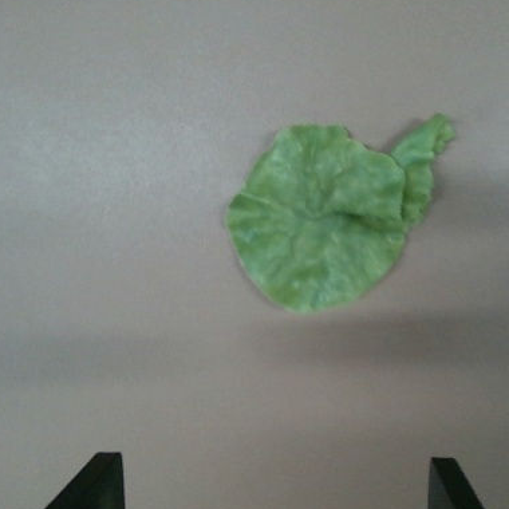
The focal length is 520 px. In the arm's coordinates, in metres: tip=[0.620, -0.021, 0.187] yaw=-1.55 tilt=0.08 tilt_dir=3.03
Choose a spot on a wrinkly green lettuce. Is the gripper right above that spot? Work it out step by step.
Wrinkly green lettuce: pixel (322, 216)
Where the gripper would land: (296, 335)
Offset right in the image ≈ 0.017 m
Offset up in the image ≈ 0.078 m
Image right, in the arm's axes = (cos(yaw), sin(yaw)) = (cos(-1.55), sin(-1.55)) = (0.021, -1.000)
Image up, in the arm's axes = (-sin(yaw), cos(yaw)) = (1.000, 0.021)
Move = offset right · image right + offset up · image up = 0.017 · (0.021, -1.000) + 0.078 · (1.000, 0.021) = (0.078, -0.015) m
Goal = tip + move = (0.620, -0.021) + (0.078, -0.015) = (0.698, -0.036) m
Length of the move = √(0.078² + (-0.015)²) = 0.079 m
Lined up (within 0.02 m)? 0.079 ≥ 0.02, so no
